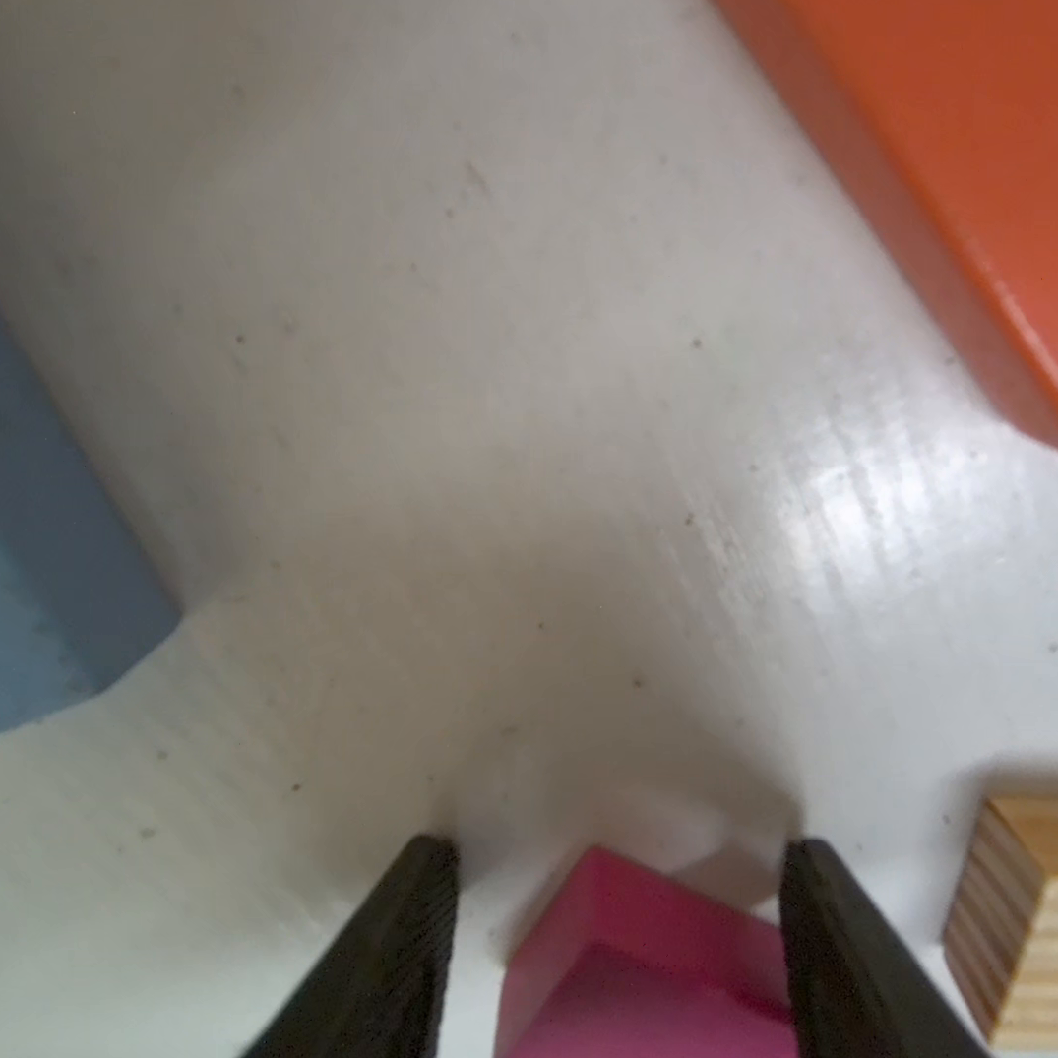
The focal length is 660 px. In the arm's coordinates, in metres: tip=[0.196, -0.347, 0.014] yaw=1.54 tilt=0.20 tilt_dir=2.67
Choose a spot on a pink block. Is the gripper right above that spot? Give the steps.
Pink block: at (648, 978)
Spot straight below the gripper: (622, 870)
Error right in the picture ≈ 0.002 m
Error up in the picture ≈ -0.006 m
Picture right, in the arm's axes = (cos(yaw), sin(yaw)) = (cos(1.54), sin(1.54)) = (0.031, 1.000)
Picture up, in the arm's axes = (-sin(yaw), cos(yaw)) = (-1.000, 0.031)
Move = error right * picture right + error up * picture up = 0.002 * (0.031, 1.000) + (-0.006) * (-1.000, 0.031) = (0.006, 0.002) m
Target = tip + move = (0.196, -0.347) + (0.006, 0.002) = (0.202, -0.345) m
Length of the move = sqrt(0.006^2 + 0.002^2) = 0.006 m
Lined up (within 0.02 m)? 0.006 < 0.02, so yes
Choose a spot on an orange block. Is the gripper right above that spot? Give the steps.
Orange block: at (1028, 76)
Spot straight below the gripper: (622, 870)
Error right in the picture ≈ 0.032 m
Error up in the picture ≈ 0.091 m
Picture right, in the arm's axes = (cos(yaw), sin(yaw)) = (cos(1.54), sin(1.54)) = (0.031, 1.000)
Picture up, in the arm's axes = (-sin(yaw), cos(yaw)) = (-1.000, 0.031)
Move = error right * picture right + error up * picture up = 0.032 * (0.031, 1.000) + 0.091 * (-1.000, 0.031) = (-0.090, 0.035) m
Target = tip + move = (0.196, -0.347) + (-0.090, 0.035) = (0.106, -0.312) m
Length of the move = sqrt((-0.090)^2 + 0.035^2) = 0.097 m
Lined up (within 0.02 m)? 0.097 >= 0.02, so no
